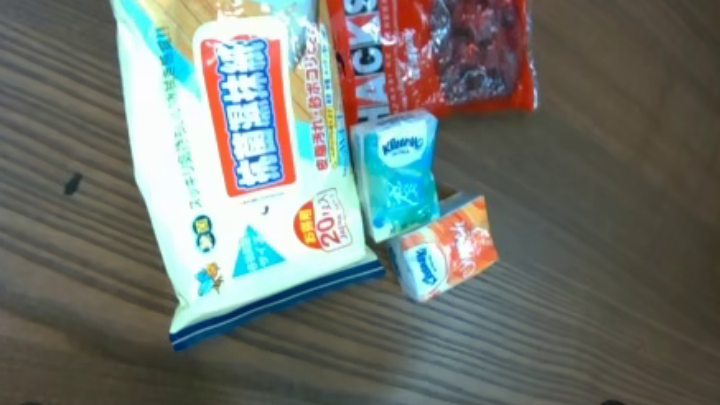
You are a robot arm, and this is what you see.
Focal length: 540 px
Which of pixel column 595, row 88 and pixel column 224, row 382 is the camera farther from?
A) pixel column 224, row 382
B) pixel column 595, row 88
Answer: B
Is pixel column 15, row 198 or is pixel column 551, row 358 the farther one from the camera?
A) pixel column 15, row 198
B) pixel column 551, row 358
Answer: B
Depth to pixel column 673, row 394, please.
A) 109 centimeters
B) 55 centimeters
C) 215 centimeters
D) 426 centimeters
Answer: B
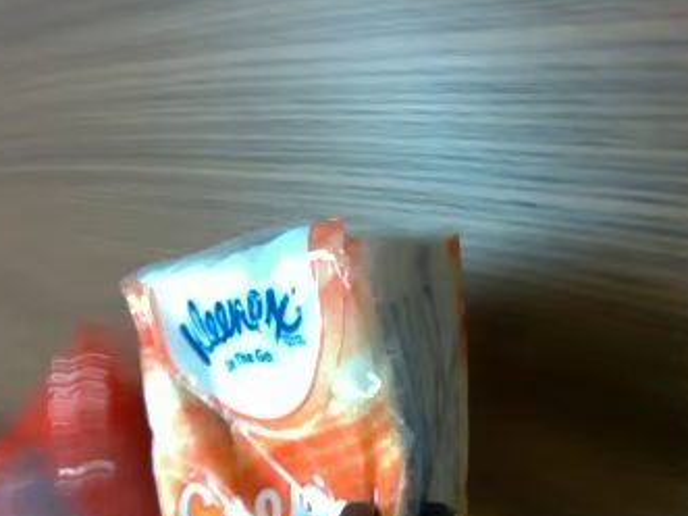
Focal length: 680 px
Which of pixel column 186, row 53 and pixel column 165, row 429 is the camera farther from?
A) pixel column 165, row 429
B) pixel column 186, row 53
Answer: B
Is pixel column 410, row 492 or is pixel column 587, row 130 the farther one from the camera?
A) pixel column 410, row 492
B) pixel column 587, row 130
Answer: B
Depth to pixel column 366, row 90, please.
A) 26 centimeters
B) 15 centimeters
Answer: B
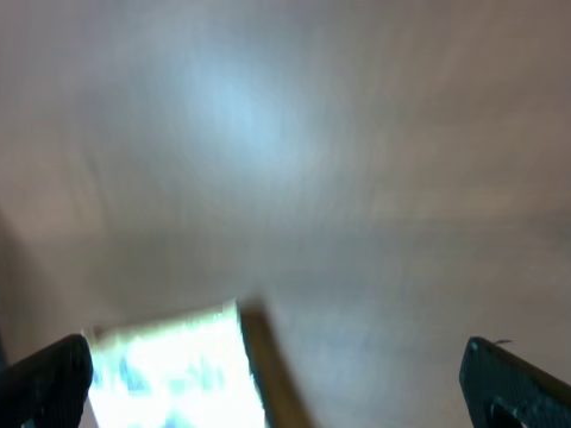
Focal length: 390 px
Which of pixel column 206, row 118 and pixel column 547, row 194 is the camera farther from?
A) pixel column 206, row 118
B) pixel column 547, row 194
Answer: A
Is pixel column 79, row 351 or is pixel column 137, row 45 the farther one from the camera?
A) pixel column 137, row 45
B) pixel column 79, row 351
Answer: A
Depth to pixel column 157, row 209, please.
A) 113 centimeters
B) 30 centimeters
C) 218 centimeters
D) 59 centimeters
Answer: B
